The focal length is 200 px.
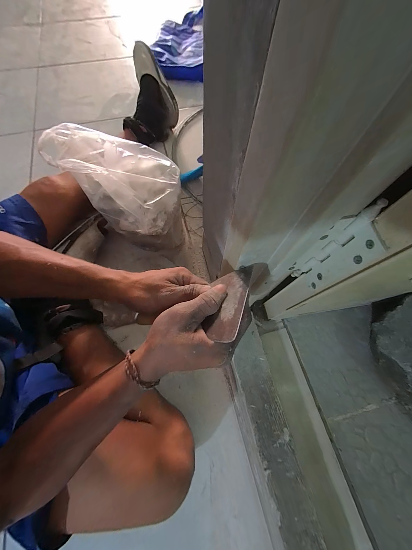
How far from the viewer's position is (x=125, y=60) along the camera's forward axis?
33.87 inches

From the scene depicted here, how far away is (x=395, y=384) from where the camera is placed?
0.392 m

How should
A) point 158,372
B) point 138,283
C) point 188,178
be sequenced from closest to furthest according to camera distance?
point 158,372 < point 138,283 < point 188,178

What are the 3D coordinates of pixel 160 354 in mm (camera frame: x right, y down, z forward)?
(-42, 73, 188)

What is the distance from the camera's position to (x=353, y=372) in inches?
17.08

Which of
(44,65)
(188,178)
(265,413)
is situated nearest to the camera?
(265,413)

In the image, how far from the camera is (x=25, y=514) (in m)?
0.204

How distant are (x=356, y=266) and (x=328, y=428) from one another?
0.370m

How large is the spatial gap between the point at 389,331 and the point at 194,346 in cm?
39.9

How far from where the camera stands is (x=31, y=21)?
3.289 ft

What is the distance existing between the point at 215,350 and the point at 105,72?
45.85 inches

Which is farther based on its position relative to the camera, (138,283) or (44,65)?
(44,65)

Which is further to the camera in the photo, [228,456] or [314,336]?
[314,336]

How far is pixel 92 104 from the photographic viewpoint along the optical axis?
29.91 inches

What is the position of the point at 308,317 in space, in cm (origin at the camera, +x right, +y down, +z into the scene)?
(23.4, 9.8, 46.7)

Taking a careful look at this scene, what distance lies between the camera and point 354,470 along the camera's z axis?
37.2 centimetres

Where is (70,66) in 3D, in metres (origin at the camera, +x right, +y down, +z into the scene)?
(-0.544, -0.839, 0.822)

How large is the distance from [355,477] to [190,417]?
31.8cm

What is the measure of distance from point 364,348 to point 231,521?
40.4cm

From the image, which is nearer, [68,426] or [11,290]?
[68,426]

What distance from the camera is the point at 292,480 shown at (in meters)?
0.317

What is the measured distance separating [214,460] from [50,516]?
24.0cm

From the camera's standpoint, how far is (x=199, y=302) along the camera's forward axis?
0.196 m
